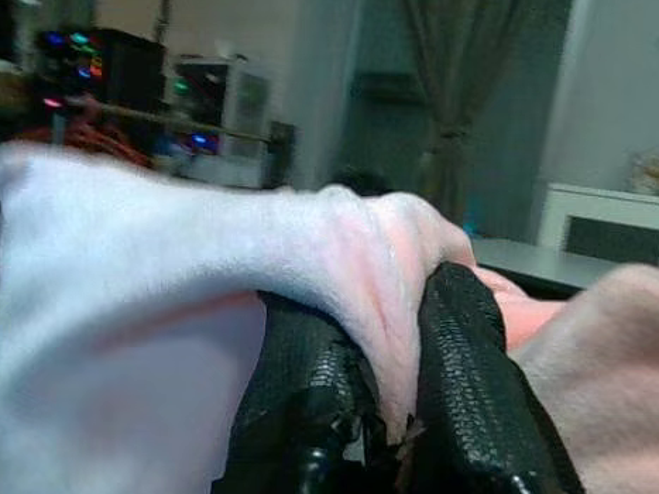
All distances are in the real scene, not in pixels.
The Euclidean distance from the spot at pixel <280, 213> to the spot at pixel <134, 304> measures 1.3 inches.
The camera is separated from the spot at pixel <280, 213> by 3.3 inches.
Seen from the camera, of the spot at pixel <597, 343> and the spot at pixel <127, 493> the further one is the spot at pixel <127, 493>.
The estimated depth of the spot at pixel <67, 391> from the camera is 4.4 inches.
The distance between the lens and the spot at pixel <422, 384> is 2.6 inches.
A straight line from the spot at pixel <127, 493> to the spot at pixel <67, 391> would be 0.9 inches long.
The spot at pixel <134, 304> is at a depth of 3.9 inches.
distance from the spot at pixel <71, 370> to the spot at pixel <422, 384> is roughly 3.0 inches
